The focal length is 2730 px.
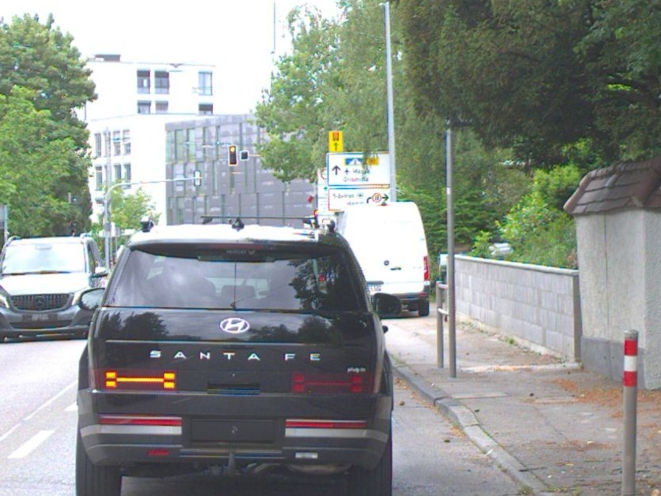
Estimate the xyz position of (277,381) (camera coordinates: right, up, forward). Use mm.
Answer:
(-292, -737, 15182)

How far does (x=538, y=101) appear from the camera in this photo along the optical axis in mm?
26239

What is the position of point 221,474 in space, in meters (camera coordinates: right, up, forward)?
(-0.63, -1.31, 15.87)

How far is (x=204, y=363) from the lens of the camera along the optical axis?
15125mm

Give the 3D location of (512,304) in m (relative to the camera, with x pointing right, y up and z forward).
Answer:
(3.08, -0.95, 46.40)

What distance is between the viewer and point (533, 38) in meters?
25.6

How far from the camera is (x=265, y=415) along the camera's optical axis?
1516 cm

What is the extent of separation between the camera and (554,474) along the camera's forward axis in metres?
19.1

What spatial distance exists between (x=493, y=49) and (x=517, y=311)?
64.0 feet

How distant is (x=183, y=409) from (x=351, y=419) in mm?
932

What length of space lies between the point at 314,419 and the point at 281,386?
0.86 ft

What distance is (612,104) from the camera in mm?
28571

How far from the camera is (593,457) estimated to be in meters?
20.1

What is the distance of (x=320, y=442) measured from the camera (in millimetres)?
15182

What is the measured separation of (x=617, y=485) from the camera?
1780 cm
